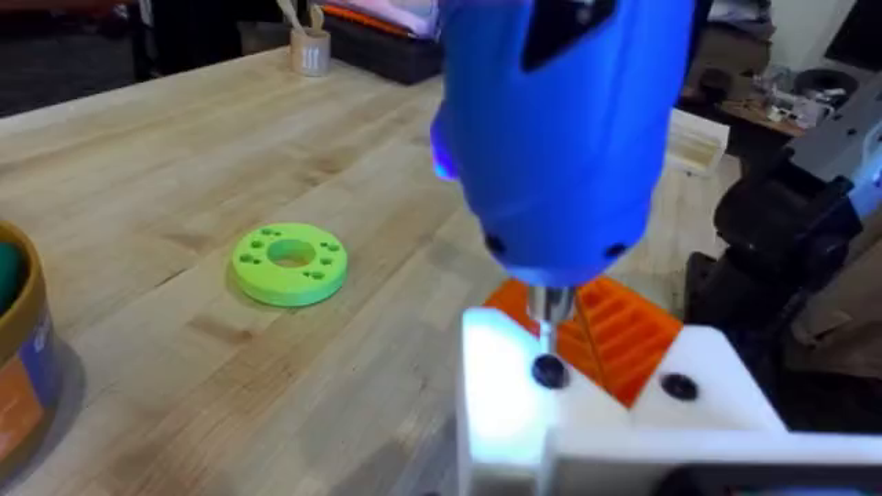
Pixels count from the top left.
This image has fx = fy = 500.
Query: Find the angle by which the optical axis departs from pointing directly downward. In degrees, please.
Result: approximately 54 degrees
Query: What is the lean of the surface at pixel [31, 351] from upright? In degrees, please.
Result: approximately 6 degrees
